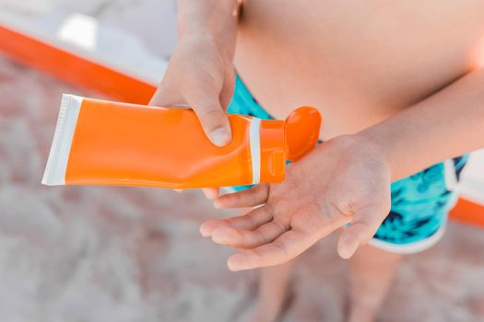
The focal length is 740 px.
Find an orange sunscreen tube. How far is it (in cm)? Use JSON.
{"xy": [170, 147], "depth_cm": 48.7}
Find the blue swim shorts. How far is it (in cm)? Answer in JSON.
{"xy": [407, 193], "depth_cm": 58.3}
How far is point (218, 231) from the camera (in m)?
0.486
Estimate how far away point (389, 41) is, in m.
0.515
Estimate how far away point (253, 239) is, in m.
0.493
